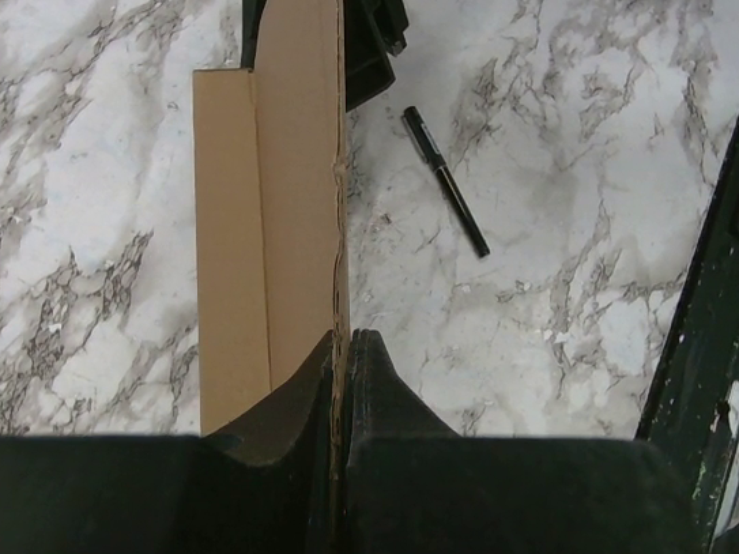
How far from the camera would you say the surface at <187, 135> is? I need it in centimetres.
40.9
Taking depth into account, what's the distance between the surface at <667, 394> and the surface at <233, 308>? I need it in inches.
12.5
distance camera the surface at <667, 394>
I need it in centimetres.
38.2
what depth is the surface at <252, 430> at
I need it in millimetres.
80
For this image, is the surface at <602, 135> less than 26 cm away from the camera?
No
